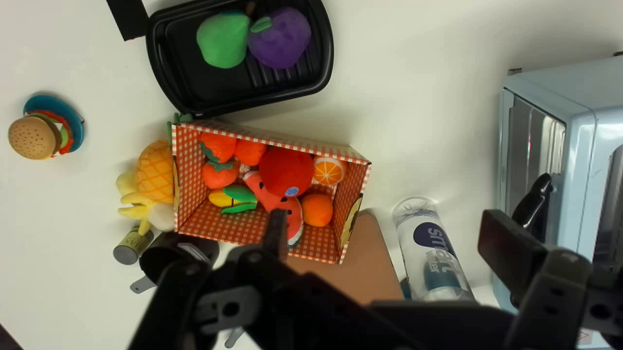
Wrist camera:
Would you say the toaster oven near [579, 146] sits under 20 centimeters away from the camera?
No.
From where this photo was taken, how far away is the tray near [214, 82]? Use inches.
21.2 inches.
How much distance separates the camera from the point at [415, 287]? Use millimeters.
460 millimeters.
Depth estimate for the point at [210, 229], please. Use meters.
0.548 meters.
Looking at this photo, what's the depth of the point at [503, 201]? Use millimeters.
536 millimeters.
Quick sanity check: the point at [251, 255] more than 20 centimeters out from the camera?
No.
